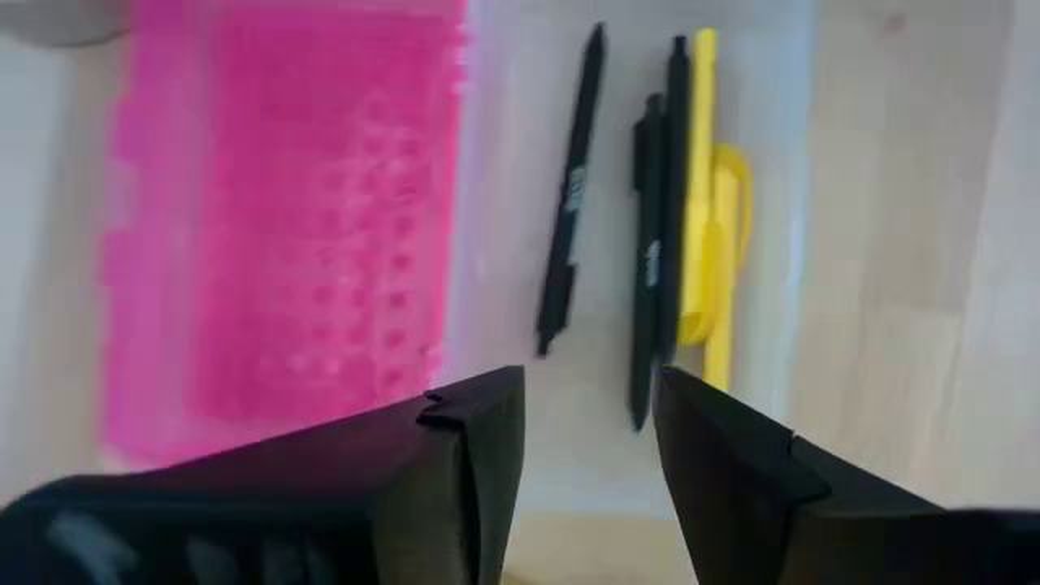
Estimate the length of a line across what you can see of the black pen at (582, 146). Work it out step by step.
Real size ≈ 14.9 cm
Edges: (547, 352), (602, 31)
Apparent size = √((602 - 547)² + (352 - 31)²) = 326 px
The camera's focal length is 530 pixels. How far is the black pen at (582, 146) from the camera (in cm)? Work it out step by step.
Depth = focal length × real size / apparent size = 530 × 14.9 / 326 = 24.2 cm
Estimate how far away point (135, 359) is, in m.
0.237
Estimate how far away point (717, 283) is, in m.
0.227
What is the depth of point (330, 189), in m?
0.238
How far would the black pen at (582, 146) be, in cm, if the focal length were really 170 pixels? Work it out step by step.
Depth = focal length × real size / apparent size = 170 × 14.9 / 326 = 7.8 cm
